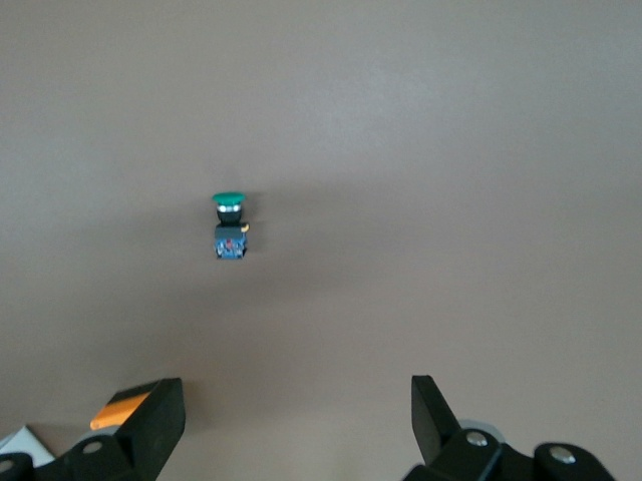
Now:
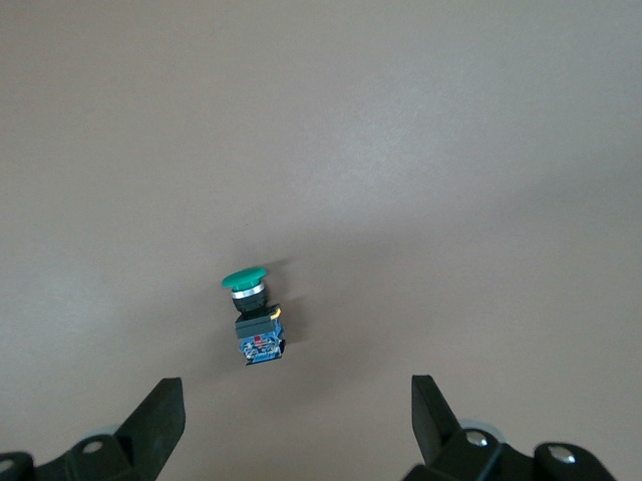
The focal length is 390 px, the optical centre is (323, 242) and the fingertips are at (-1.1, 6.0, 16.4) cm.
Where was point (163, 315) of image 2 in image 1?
[161, 209]
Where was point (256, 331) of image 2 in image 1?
[229, 236]
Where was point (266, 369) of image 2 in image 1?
[230, 265]
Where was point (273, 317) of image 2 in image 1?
[243, 230]
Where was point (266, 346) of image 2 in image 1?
[233, 249]
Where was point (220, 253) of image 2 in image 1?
[213, 174]
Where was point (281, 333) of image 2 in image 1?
[245, 242]
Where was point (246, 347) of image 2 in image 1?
[219, 246]
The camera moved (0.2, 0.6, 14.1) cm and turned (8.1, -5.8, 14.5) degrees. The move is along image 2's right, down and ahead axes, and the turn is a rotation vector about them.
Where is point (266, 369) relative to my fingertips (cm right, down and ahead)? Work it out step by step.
Match in image 1: (230, 265)
Lens distortion: small
With the camera's turn undone = (230, 265) rotated by (-8.1, 5.8, -14.5) degrees = (285, 338)
Disparity in y = 338 - 369 = -31 px
Pixels from centre = 338 - 242 = 96 px
Depth = (focal length · move down - pixels from centre · move ahead) / disparity = (390 · 0.6 - 96 · 14.1) / (-31) = (234 - 1353.6) / (-31) = -1119.6 / (-31) = 36.1 cm
Right of the camera = (x - centre x) · depth / focal length = (266 - 323) · 36.1 / 390 = -5.3 cm
Down from the camera = (y - centre y) · depth / focal length = (369 - 242) · 36.1 / 390 = 11.8 cm
From the fingertips = (right, down, depth) - fingertips = (-5.3, 11.8, 36.1) - (-1.1, 6.0, 16.4) = (-4.2, 5.8, 19.7) cm
Would closing now pinch that exact spot? no
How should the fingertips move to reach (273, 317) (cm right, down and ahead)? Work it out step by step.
Match in image 1: (243, 230)
Lens distortion: small
With the camera's turn undone = (243, 230) rotated by (-8.1, 5.8, -14.5) degrees = (289, 300)
Disparity in y = 300 - 317 = -17 px
Pixels from centre = 300 - 242 = 58 px
Depth = (focal length · move down - pixels from centre · move ahead) / disparity = (390 · 0.6 - 58 · 14.1) / (-17) = (234 - 817.8) / (-17) = -583.8 / (-17) = 34.3 cm
Right of the camera = (x - centre x) · depth / focal length = (273 - 323) · 34.3 / 390 = -4.4 cm
Down from the camera = (y - centre y) · depth / focal length = (317 - 242) · 34.3 / 390 = 6.6 cm
From the fingertips = (right, down, depth) - fingertips = (-4.4, 6.6, 34.3) - (-1.1, 6.0, 16.4) = (-3.3, 0.6, 17.9) cm
Would closing now pinch that exact spot? no
